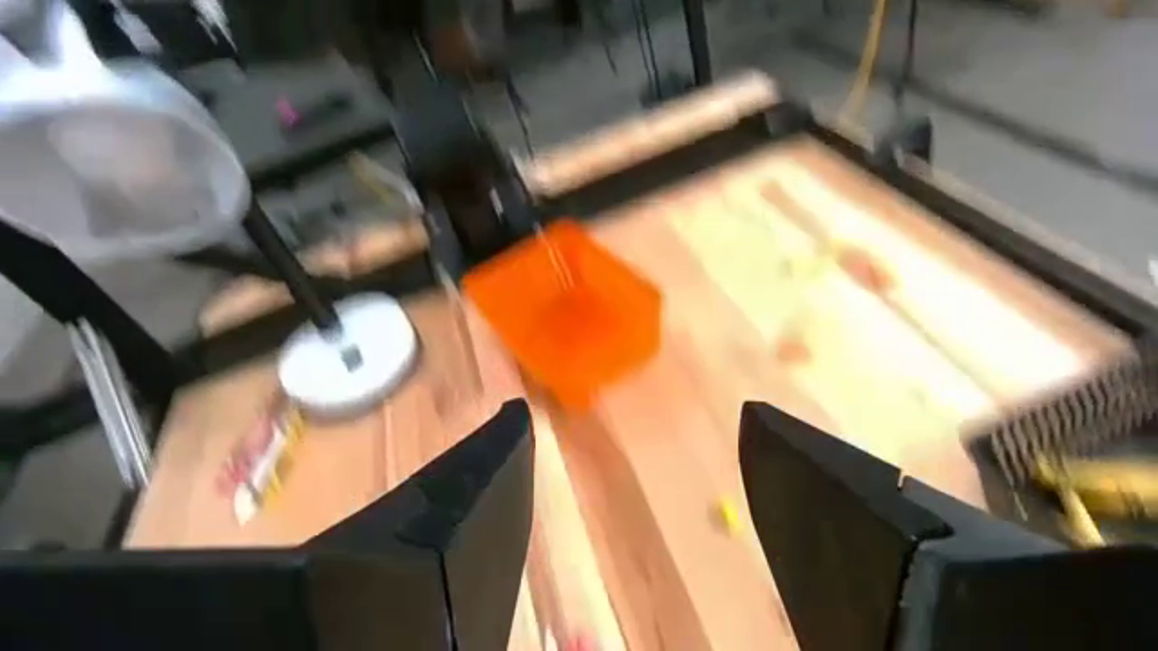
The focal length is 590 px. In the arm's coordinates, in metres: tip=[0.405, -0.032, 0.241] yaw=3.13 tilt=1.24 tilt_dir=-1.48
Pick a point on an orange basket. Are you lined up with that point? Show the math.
Orange basket: at (569, 306)
Going straight down, the gripper lands: below the picture
Gap right in the picture ~ -0.098 m
Gap up in the picture ~ 0.347 m
Picture right, in the arm's axes = (cos(yaw), sin(yaw)) = (cos(3.13), sin(3.13)) = (-1.000, 0.012)
Picture up, in the arm's axes = (-sin(yaw), cos(yaw)) = (-0.012, -1.000)
Move = gap right * picture right + gap up * picture up = -0.098 * (-1.000, 0.012) + 0.347 * (-0.012, -1.000) = (0.094, -0.348) m
Target = tip + move = (0.405, -0.032) + (0.094, -0.348) = (0.499, -0.380) m
Distance to move = sqrt(0.094**2 + (-0.348)**2) = 0.360 m
Lined up (within 0.02 m)? 0.360 >= 0.02, so no
